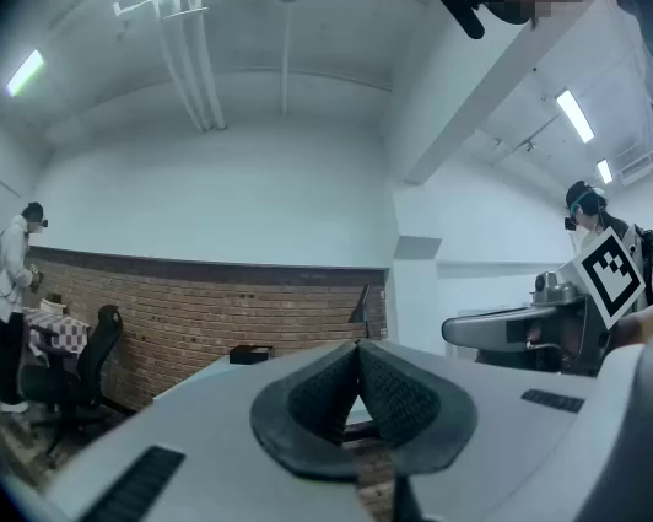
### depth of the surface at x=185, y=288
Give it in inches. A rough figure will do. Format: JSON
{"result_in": 53}

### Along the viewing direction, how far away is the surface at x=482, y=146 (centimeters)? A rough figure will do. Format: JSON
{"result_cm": 171}

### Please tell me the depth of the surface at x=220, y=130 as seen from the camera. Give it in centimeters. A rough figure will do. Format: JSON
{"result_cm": 156}

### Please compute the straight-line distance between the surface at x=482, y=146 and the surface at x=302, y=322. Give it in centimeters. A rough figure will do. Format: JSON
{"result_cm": 303}

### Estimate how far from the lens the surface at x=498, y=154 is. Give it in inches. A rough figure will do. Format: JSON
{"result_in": 68}

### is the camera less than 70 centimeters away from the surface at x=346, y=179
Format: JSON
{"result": false}

